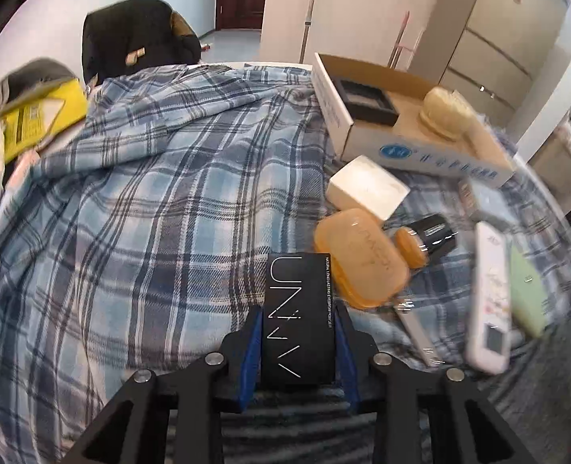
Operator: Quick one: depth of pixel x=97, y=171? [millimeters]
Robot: 166 mm
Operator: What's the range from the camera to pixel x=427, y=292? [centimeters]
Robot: 14.9 cm
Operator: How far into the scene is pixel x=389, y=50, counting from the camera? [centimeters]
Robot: 111.7 cm
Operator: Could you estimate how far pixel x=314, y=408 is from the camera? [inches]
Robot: 3.6 in
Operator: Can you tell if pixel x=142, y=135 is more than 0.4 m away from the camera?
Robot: nope
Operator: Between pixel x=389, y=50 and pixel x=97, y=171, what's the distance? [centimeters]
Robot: 164.8 cm
